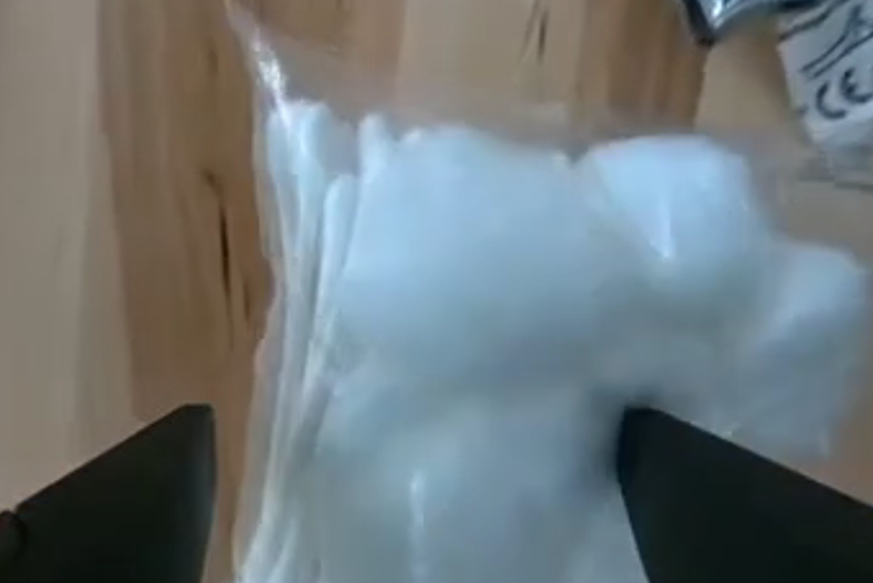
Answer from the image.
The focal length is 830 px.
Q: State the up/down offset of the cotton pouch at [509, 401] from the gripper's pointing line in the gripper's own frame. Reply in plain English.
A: The end-effector-frame vertical offset from the gripper line to the cotton pouch at [509, 401] comes out to 1 cm up.
